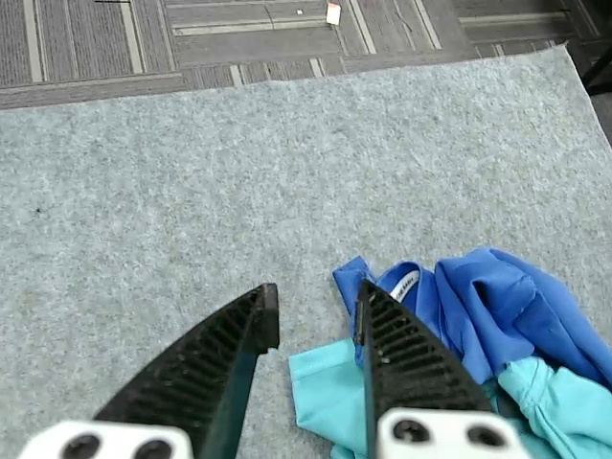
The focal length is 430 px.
Find the difference in distance from the camera, the spot at (525, 33) versus the spot at (252, 126). No need to be exact.
~967 mm.

How far into the scene is the table at pixel (192, 192), counting from the camera? No need to be exact.
~294 mm.

Which of the two, the spot at (575, 138) or the spot at (55, 140), is further from the camera?
The spot at (575, 138).

Let me know the depth of the spot at (169, 29). No need to be exact.
~1039 mm.

What is the true 3D distance from the spot at (169, 29) to the table at pixel (192, 192)? No need to be exact.
~910 mm.

How far off is the spot at (22, 23) from whoever took this picture? No need to be exact.
~973 mm.

Range to the spot at (528, 76)? No need to be exact.
~382 mm.

